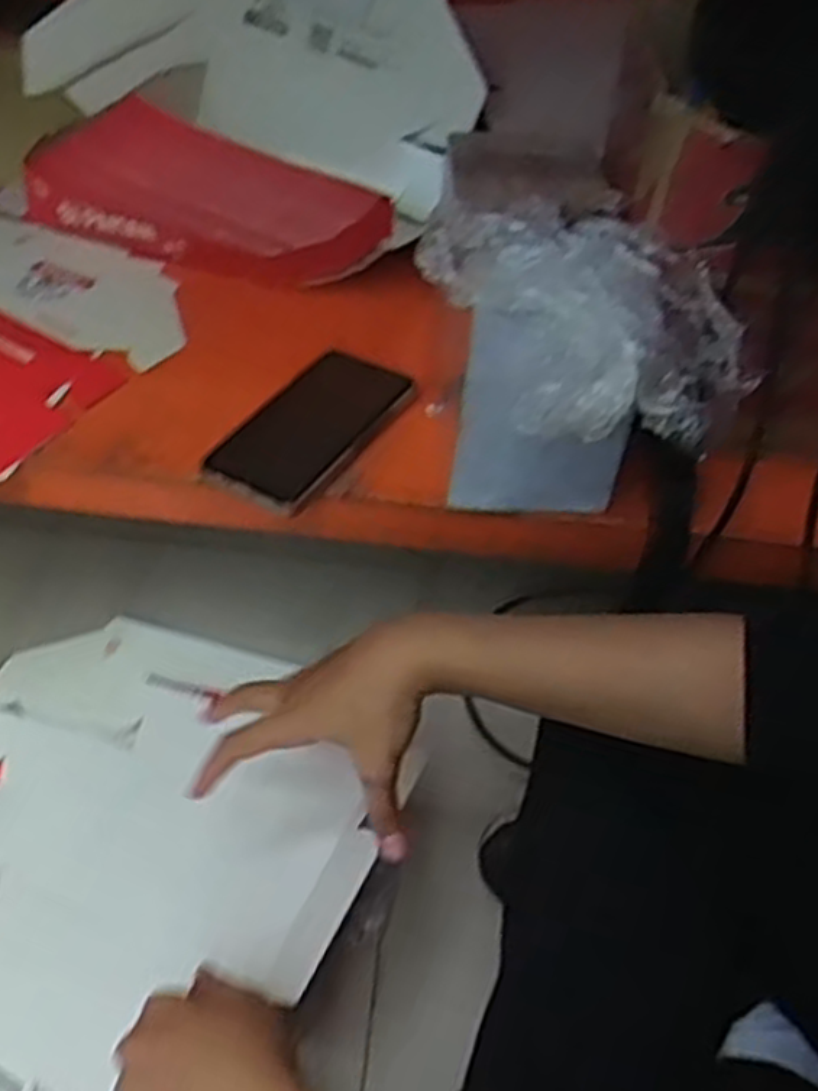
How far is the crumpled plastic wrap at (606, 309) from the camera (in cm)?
58.9
